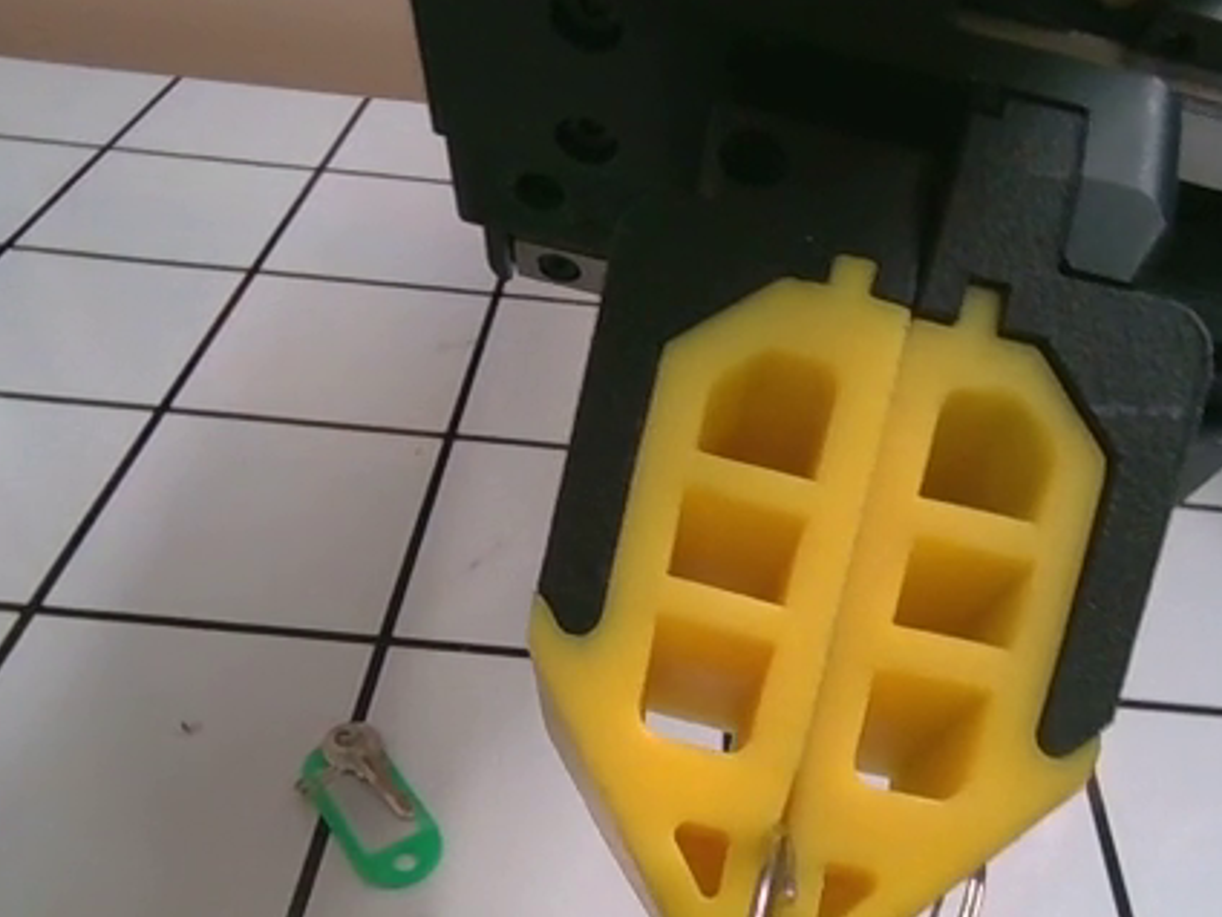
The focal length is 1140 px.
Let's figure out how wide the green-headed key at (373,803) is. That'd be about 2.2 cm.
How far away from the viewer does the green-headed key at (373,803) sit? Approximately 28.4 cm.
